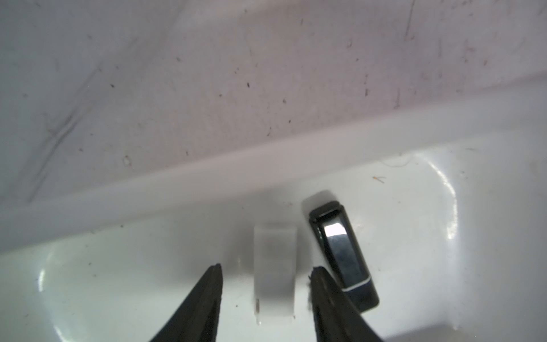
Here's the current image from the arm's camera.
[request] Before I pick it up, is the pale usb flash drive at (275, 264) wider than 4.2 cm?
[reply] Nope
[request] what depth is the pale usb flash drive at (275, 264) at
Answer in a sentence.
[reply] The pale usb flash drive at (275, 264) is at a depth of 9.6 cm.
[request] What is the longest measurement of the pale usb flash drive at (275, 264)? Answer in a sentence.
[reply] Physically, the pale usb flash drive at (275, 264) is about 4.9 cm in length.
